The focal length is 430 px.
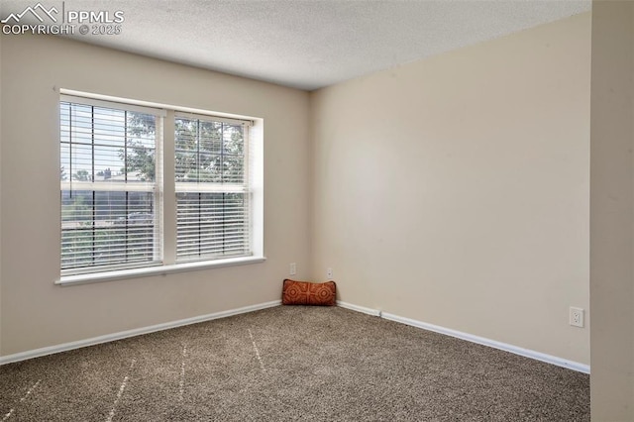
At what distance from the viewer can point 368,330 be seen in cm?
374

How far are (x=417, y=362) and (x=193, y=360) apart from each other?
159 centimetres

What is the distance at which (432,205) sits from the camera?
12.2 ft

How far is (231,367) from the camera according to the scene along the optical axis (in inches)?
116

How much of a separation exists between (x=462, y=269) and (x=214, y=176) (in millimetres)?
2508

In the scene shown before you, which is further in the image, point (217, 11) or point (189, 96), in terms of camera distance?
point (189, 96)

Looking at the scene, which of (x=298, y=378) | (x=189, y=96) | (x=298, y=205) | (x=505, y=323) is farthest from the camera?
(x=298, y=205)

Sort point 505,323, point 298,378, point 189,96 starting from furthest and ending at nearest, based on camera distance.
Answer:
point 189,96
point 505,323
point 298,378

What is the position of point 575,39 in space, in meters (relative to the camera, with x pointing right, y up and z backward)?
(1.71, 1.14, -2.84)

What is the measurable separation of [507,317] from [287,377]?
1.72m

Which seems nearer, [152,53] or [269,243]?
[152,53]

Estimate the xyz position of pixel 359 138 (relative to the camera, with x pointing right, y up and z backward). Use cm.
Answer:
(43, 74, -436)

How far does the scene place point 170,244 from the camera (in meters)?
3.96

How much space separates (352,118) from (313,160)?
0.71 metres

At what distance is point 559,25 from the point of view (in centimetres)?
292

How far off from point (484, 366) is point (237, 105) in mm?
3165

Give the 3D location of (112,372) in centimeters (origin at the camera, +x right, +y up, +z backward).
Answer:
(-135, -107, -283)

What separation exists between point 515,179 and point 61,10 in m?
3.32

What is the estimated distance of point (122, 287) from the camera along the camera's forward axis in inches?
140

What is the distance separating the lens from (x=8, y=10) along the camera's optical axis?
2.75 m

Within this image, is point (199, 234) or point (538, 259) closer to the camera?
point (538, 259)

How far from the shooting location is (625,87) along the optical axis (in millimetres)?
1354

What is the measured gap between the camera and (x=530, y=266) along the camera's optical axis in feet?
10.2
